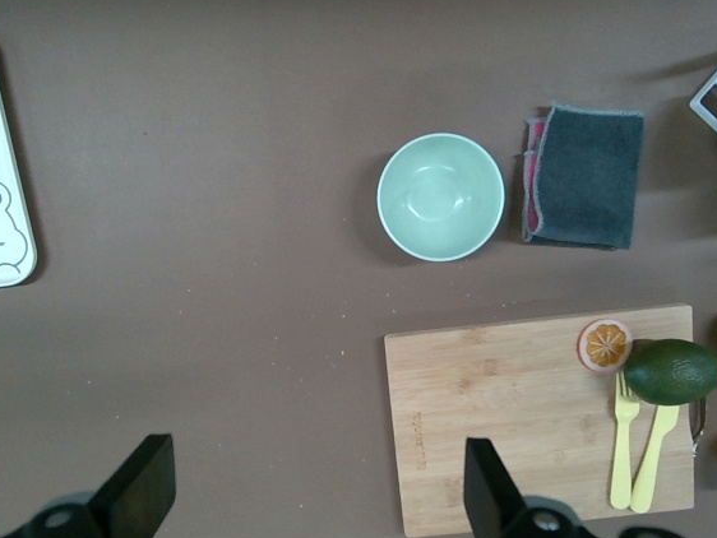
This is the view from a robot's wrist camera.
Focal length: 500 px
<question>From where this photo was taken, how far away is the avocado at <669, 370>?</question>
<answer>18.5 inches</answer>
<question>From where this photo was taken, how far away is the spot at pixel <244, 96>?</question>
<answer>19.8 inches</answer>
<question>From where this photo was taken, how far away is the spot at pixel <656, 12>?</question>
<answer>19.4 inches</answer>
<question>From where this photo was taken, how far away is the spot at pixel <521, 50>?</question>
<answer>19.6 inches</answer>
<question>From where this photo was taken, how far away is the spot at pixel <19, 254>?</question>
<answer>20.5 inches</answer>
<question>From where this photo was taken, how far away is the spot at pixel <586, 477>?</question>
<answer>21.6 inches</answer>
